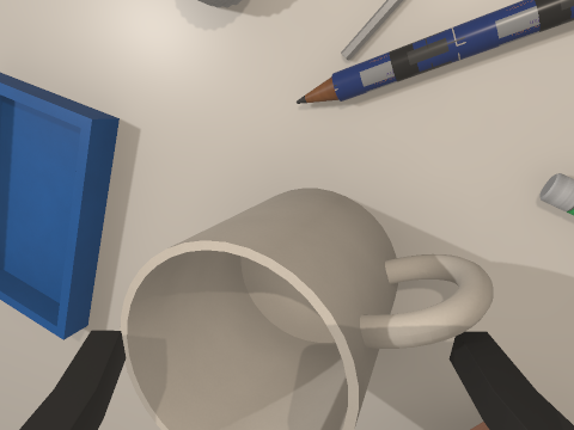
Operator: I need to know which of the marker near (455, 45) and the tray near (35, 197) is farther from the camera.
Robot: Farther: the tray
Operator: How far is the mug near (264, 333) from where the picture was taken?
Robot: It's roughly 22.1 cm from the lens.
Operator: From the camera, how far is the spot at pixel (364, 229)?
Robot: Approximately 18.1 cm.
Operator: dist the tray near (35, 197) to the mug near (264, 333)?
Robot: About 18.5 cm apart.
Operator: Is the camera closer to the spot at pixel (457, 42) than to the spot at pixel (38, 185)? Reply YES or NO.
Robot: YES
Operator: distance camera the spot at pixel (384, 303)
Robot: Estimated at 16.5 cm.
Operator: what depth is the spot at pixel (208, 306) at
Robot: I'd estimate 19.7 cm.
Operator: Tell me how far into the scene the spot at pixel (404, 106) sits, measured from the camera.
Robot: I'd say 18.8 cm.
